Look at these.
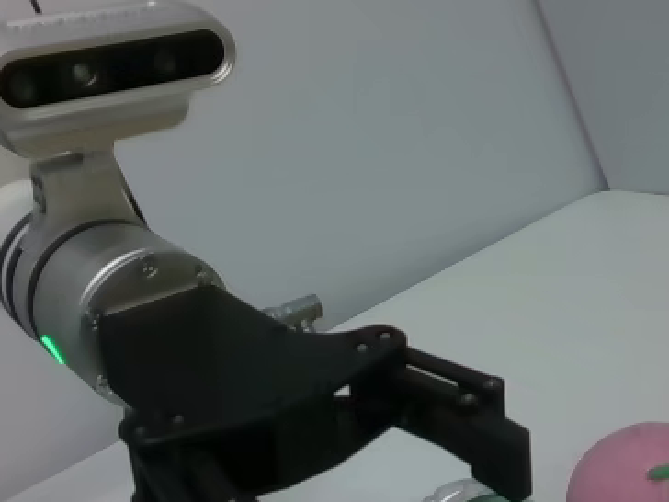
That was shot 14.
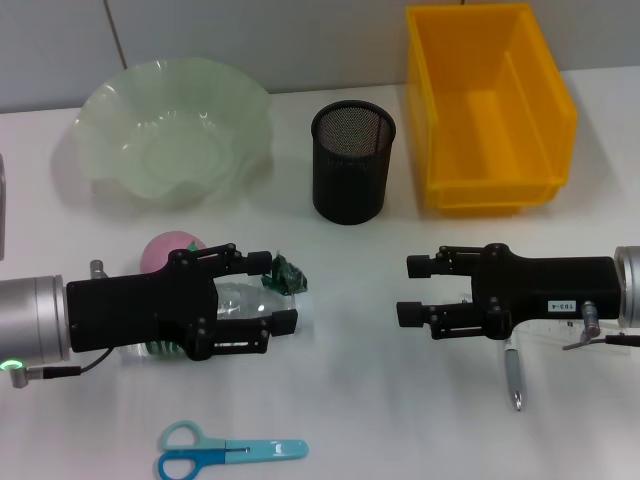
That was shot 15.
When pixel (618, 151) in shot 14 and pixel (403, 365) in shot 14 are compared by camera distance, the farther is pixel (618, 151) in shot 14.
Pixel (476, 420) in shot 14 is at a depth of 309 mm.
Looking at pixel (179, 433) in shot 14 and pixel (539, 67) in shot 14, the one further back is pixel (539, 67) in shot 14.
